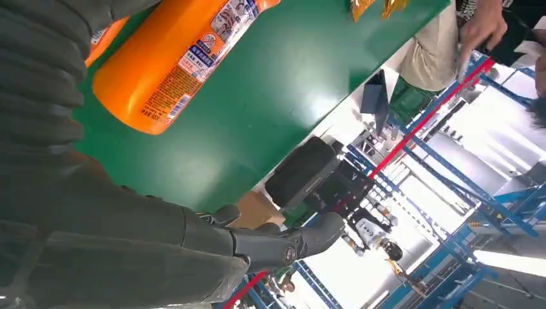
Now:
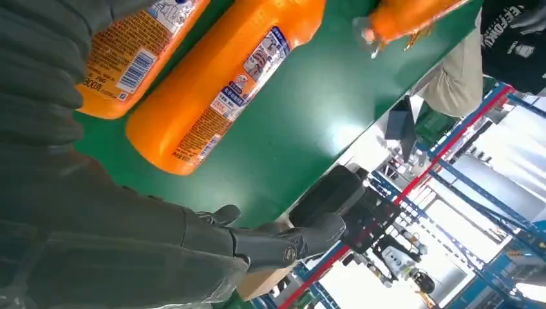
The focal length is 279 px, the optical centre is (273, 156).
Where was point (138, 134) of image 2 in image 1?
[105, 90]
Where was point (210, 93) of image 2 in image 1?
[178, 50]
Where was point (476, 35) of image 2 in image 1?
[451, 9]
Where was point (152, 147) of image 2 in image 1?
[120, 104]
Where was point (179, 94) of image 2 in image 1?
[147, 50]
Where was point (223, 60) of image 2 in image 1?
[190, 18]
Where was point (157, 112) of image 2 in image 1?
[124, 69]
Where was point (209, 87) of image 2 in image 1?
[176, 44]
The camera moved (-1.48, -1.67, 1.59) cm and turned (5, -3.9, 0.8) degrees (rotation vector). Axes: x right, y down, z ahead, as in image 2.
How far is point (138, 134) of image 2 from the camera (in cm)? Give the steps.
Match in image 1: (105, 90)
Lens distortion: small
Corrected for the turn = (105, 90) rotated by (-5, 3.9, -0.8) degrees = (132, 119)
Disparity in y = 119 - 134 = -15 px
Pixels from centre = 119 - 156 = -37 px
Depth = (focal length * move down - pixels from centre * move ahead) / disparity = (279 * (-1.67) - (-37) * 1.59) / (-15) = (-465.93 - (-58.83)) / (-15) = -407.1 / (-15) = 27.1 cm
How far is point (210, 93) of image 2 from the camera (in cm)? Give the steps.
Match in image 1: (178, 50)
Lens distortion: small
Corrected for the turn = (178, 50) rotated by (-5, 3.9, -0.8) degrees = (200, 80)
Disparity in y = 80 - 93 = -13 px
Pixels from centre = 80 - 156 = -76 px
Depth = (focal length * move down - pixels from centre * move ahead) / disparity = (279 * (-1.67) - (-76) * 1.59) / (-13) = (-465.93 - (-120.84)) / (-13) = -345.09 / (-13) = 26.5 cm
